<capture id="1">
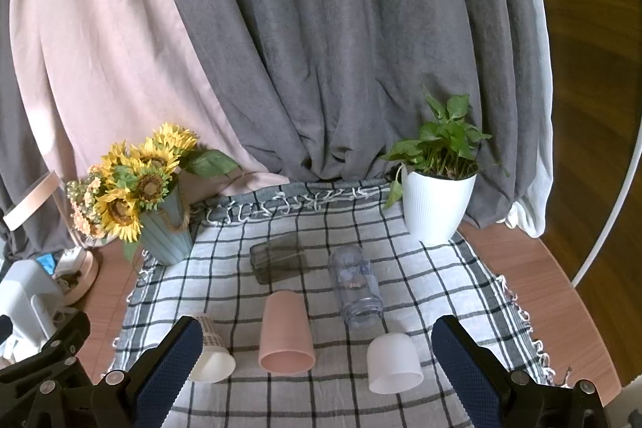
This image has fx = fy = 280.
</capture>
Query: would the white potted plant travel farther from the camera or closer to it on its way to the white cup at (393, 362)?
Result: Closer.
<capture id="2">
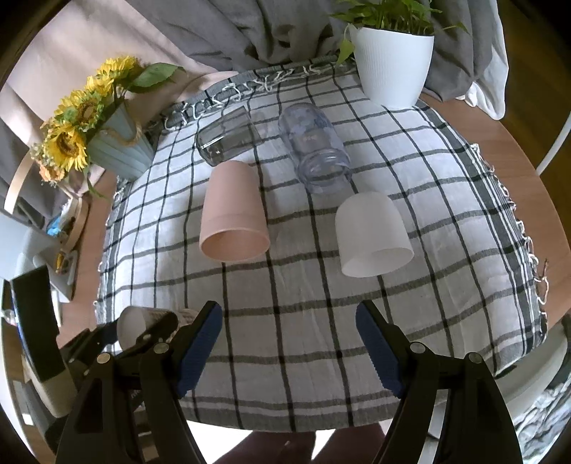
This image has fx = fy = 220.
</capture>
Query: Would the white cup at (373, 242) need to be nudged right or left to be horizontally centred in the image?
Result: Left.
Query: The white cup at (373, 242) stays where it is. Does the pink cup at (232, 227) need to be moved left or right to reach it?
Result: Right.
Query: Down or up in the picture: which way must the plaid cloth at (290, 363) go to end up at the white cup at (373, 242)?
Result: Up.
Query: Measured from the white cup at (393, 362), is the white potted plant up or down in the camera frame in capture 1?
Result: Up.
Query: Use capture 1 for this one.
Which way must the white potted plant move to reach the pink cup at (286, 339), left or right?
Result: Left.
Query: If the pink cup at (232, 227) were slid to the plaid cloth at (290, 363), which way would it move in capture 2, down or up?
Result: Down.
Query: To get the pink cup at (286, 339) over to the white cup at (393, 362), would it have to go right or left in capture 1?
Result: Right.
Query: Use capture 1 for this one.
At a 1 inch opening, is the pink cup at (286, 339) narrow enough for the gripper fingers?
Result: No.
